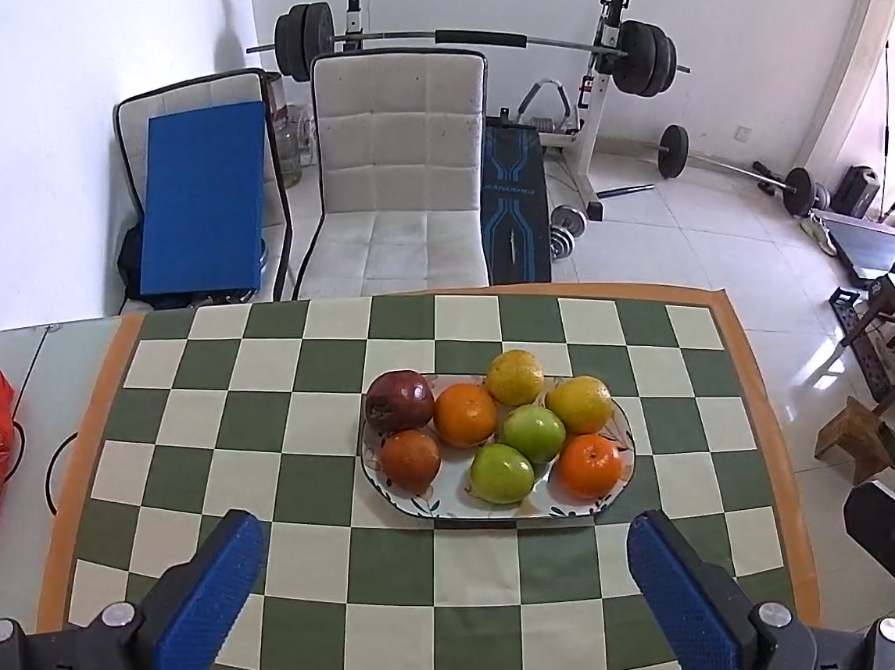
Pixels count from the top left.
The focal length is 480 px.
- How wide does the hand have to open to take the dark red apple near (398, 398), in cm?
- My estimate is 6.4 cm.
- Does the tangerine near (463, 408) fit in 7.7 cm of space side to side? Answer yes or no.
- yes
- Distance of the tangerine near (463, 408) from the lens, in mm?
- Around 453 mm.
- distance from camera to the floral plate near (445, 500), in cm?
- Roughly 44.9 cm.
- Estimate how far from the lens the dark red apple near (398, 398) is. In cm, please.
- Maybe 43.3 cm.
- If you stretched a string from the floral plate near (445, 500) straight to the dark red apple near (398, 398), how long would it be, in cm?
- 10.9 cm
